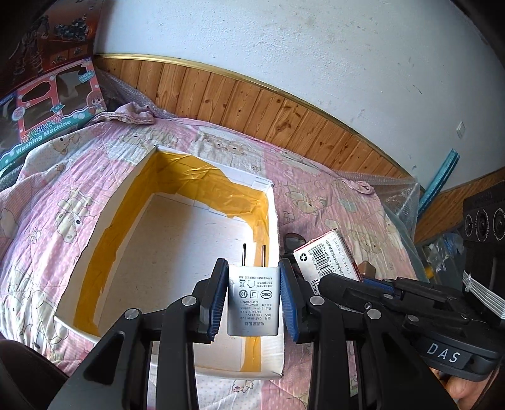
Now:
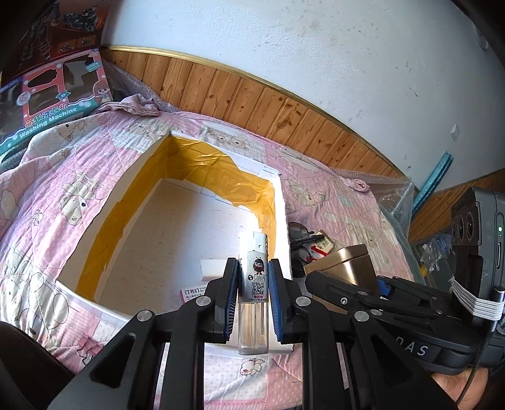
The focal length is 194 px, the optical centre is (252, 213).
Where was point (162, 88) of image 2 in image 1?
[157, 95]
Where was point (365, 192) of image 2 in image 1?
[369, 194]
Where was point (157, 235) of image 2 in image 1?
[148, 253]
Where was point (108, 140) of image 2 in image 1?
[102, 152]
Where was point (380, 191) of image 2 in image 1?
[385, 192]
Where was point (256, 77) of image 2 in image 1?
[252, 79]
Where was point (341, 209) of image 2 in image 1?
[343, 214]
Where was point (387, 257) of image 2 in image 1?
[391, 263]
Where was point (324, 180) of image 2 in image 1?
[327, 184]
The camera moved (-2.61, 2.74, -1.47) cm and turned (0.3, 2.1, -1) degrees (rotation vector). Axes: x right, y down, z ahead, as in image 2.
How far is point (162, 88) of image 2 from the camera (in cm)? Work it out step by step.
In image 1: (157, 95)
Lens distortion: too large to triangulate
Depth by eye ≈ 56.0 cm
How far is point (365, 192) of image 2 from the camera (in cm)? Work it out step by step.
In image 1: (369, 194)
Lens distortion: too large to triangulate
Depth by eye ≈ 84.6 cm
